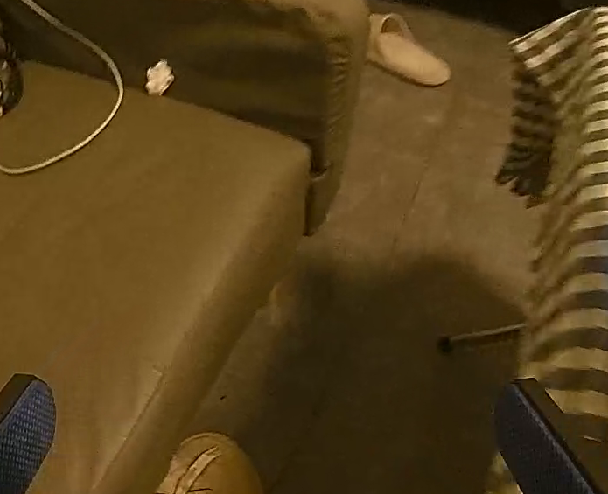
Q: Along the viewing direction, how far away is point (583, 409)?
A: ~17.5 centimetres
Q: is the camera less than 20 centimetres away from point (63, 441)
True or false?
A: False
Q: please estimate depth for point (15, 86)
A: ~59.9 centimetres
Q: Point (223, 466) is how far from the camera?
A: ~52.3 centimetres
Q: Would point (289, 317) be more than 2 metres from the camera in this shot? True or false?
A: False
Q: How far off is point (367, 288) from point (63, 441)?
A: ~51.8 centimetres
